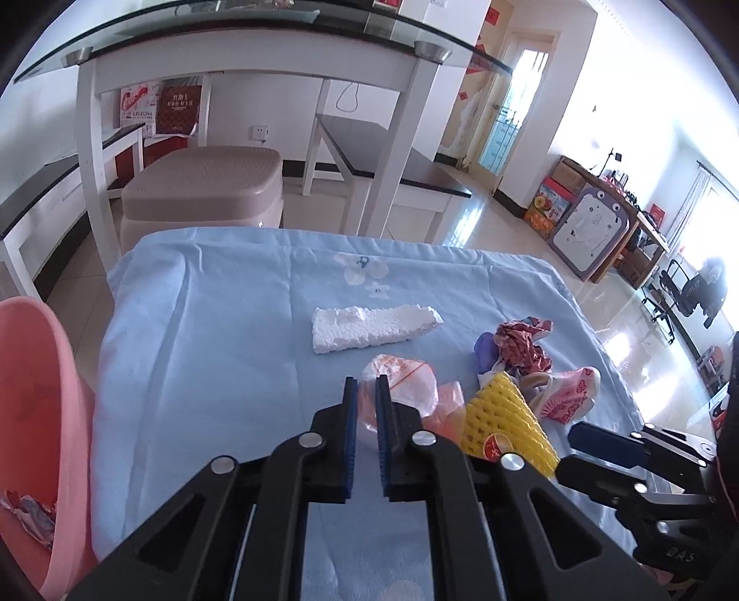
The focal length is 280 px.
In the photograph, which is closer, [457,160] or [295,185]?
[295,185]

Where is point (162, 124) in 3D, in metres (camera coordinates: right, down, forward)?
(-1.041, -0.958, 0.913)

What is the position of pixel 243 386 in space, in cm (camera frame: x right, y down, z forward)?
(-7.5, 4.4, 15.6)

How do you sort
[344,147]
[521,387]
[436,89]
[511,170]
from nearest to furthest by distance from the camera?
[521,387]
[344,147]
[436,89]
[511,170]

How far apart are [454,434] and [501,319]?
6.68 inches

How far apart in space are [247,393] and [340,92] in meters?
1.572

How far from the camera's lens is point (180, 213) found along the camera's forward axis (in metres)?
0.326

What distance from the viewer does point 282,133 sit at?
1.353 metres

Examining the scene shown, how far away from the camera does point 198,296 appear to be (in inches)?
7.27

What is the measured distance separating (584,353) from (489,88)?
3.342 meters

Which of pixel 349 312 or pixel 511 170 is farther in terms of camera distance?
pixel 511 170

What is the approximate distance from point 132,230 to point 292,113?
4.510ft

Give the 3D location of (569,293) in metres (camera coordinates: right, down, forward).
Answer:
(0.290, -0.029, 0.335)

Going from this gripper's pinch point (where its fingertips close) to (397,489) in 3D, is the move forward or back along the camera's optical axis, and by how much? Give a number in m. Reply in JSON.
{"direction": "back", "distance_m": 0.066}

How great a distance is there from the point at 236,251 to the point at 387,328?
136 millimetres

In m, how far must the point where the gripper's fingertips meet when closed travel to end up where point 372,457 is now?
0.050

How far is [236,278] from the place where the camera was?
203 mm

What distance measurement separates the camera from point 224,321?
18.0cm

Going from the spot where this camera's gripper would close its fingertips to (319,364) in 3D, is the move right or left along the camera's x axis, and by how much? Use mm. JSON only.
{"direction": "left", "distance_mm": 31}

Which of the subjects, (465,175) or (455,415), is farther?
(465,175)

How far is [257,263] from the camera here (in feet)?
0.709

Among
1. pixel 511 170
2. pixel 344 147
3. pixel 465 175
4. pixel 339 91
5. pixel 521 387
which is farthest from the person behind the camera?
pixel 465 175

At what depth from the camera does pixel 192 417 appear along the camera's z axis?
0.431 ft

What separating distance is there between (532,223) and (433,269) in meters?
2.487

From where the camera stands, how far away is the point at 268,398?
0.511 ft

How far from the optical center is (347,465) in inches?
2.77

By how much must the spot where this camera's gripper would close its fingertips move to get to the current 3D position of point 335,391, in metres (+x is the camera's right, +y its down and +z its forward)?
(-0.020, 0.013, 0.041)
